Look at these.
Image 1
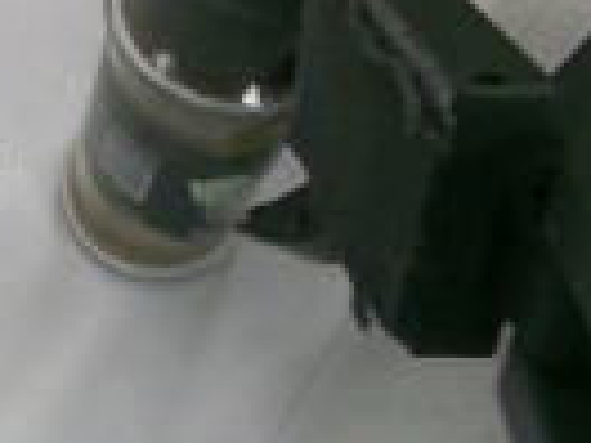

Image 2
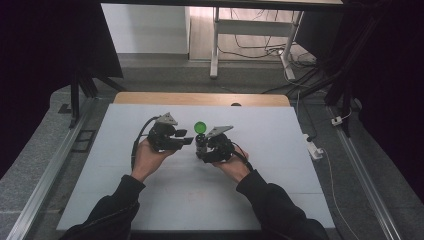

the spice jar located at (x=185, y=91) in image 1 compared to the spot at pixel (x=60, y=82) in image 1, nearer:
The spice jar located at (x=185, y=91) in image 1
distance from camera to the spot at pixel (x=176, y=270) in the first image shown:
20.8 centimetres
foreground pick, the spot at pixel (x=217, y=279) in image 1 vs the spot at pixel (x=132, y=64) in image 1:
The spot at pixel (x=132, y=64) in image 1
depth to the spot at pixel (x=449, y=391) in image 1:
22.4 centimetres
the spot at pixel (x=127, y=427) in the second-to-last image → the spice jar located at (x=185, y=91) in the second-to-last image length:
8.2 centimetres
